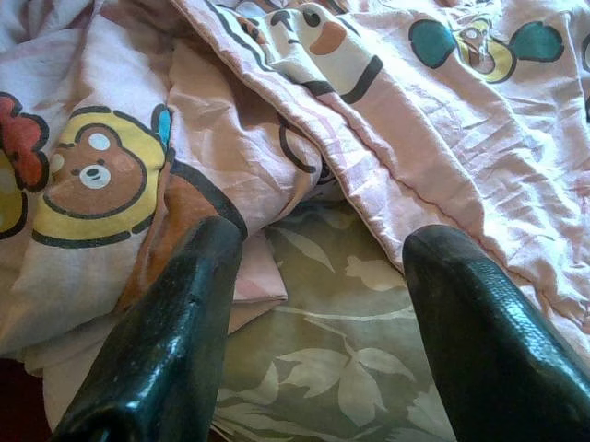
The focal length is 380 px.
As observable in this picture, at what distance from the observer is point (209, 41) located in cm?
23.2

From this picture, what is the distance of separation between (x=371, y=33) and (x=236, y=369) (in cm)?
30.3

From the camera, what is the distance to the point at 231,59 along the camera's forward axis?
0.230 metres

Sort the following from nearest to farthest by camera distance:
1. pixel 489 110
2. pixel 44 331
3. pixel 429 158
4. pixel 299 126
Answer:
pixel 44 331 → pixel 299 126 → pixel 429 158 → pixel 489 110

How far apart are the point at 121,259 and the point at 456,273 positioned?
0.534 feet

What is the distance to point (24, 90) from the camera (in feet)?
0.663

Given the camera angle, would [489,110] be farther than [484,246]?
Yes

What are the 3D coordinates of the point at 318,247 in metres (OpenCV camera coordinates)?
(0.016, 0.018, 0.259)

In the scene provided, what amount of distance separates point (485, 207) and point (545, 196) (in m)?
0.066

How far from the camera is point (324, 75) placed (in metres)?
0.277

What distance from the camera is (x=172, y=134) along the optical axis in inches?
8.40

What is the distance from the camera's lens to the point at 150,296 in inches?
2.58

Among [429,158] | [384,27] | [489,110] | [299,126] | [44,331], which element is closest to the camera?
[44,331]

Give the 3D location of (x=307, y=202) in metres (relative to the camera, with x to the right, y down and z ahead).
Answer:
(0.009, -0.014, 0.271)

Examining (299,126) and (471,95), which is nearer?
(299,126)

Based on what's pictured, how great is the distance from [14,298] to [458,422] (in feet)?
0.624

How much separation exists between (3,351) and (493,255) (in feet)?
0.947

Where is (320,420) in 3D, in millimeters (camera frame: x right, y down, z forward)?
(18, 142, 260)

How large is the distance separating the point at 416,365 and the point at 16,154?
0.854 ft

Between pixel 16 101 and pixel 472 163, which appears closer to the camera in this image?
pixel 16 101

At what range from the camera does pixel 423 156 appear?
0.870ft

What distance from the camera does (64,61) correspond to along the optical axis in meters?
0.223

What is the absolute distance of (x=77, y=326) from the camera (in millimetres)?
205
